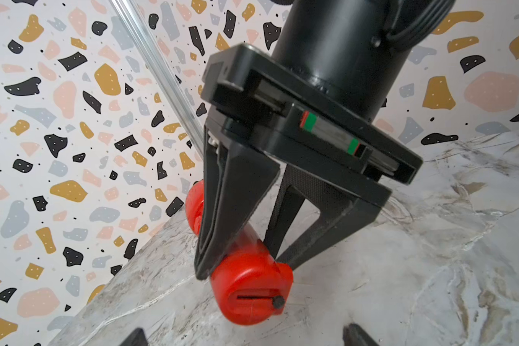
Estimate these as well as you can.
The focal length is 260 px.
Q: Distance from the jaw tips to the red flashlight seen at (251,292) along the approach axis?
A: About 2.8 centimetres.
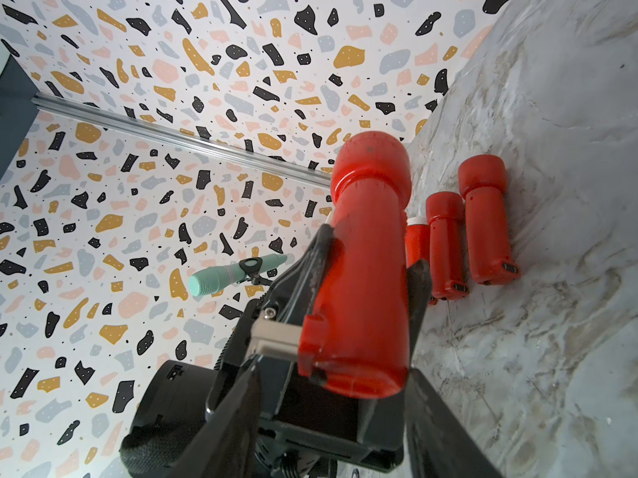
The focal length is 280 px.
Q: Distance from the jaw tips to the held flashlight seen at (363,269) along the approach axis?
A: About 2.2 centimetres.
